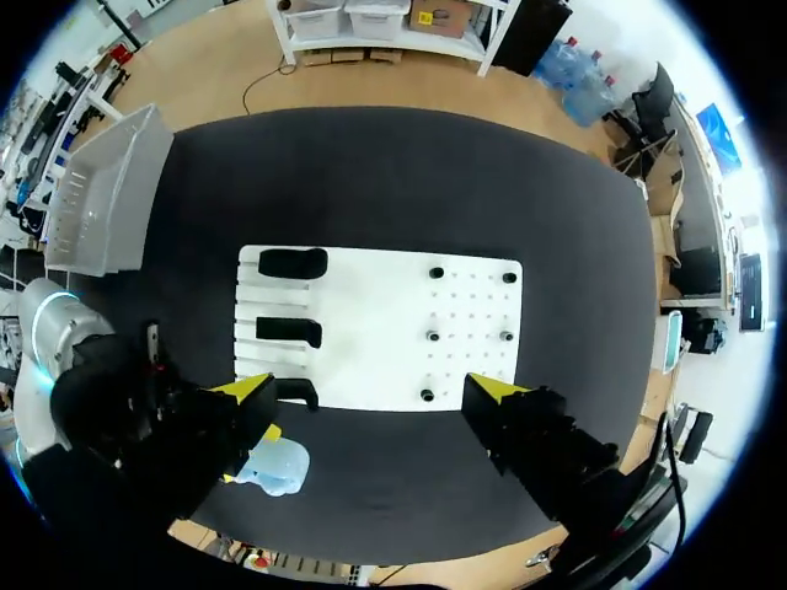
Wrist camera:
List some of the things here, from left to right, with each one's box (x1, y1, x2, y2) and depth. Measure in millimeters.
1. clear plastic bottle: [234, 438, 310, 497]; 106 mm
2. white pegboard: [235, 246, 523, 412]; 242 mm

